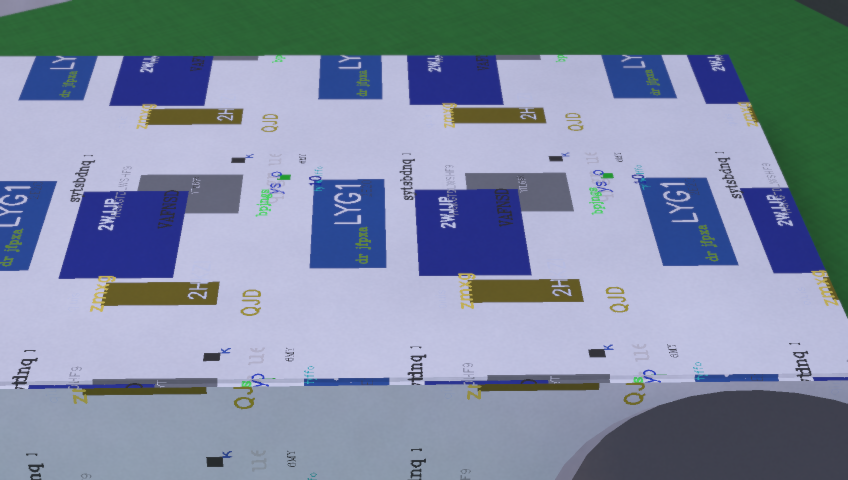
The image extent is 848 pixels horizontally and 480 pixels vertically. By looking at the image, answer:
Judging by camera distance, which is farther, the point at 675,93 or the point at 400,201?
the point at 675,93

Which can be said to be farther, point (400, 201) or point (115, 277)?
point (400, 201)

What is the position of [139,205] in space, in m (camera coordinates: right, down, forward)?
(-0.063, -0.008, 0.330)

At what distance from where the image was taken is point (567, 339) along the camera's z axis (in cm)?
29.2

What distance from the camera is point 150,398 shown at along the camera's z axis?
281 mm

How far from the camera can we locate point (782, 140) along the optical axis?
16.76 inches

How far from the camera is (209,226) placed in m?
0.32

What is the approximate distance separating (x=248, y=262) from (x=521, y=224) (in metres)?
0.06

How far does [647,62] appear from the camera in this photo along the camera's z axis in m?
0.39

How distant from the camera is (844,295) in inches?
14.29

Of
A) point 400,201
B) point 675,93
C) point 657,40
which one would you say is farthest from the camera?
point 657,40

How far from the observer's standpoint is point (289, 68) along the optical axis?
38.6 cm

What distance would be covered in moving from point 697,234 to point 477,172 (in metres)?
0.05

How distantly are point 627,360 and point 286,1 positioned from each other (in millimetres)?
250

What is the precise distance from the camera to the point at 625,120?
36.6 centimetres

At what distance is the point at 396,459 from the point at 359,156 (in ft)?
0.28

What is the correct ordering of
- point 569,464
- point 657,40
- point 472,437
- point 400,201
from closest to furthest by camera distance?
point 569,464
point 472,437
point 400,201
point 657,40

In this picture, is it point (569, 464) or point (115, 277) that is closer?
point (569, 464)

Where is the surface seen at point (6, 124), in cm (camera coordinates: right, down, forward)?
(-10.0, -2.8, 36.0)

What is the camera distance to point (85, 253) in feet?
1.03

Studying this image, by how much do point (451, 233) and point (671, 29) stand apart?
19.0 cm

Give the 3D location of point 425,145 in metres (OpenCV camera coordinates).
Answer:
(0.000, -0.022, 0.354)

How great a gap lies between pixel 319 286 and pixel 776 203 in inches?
4.15
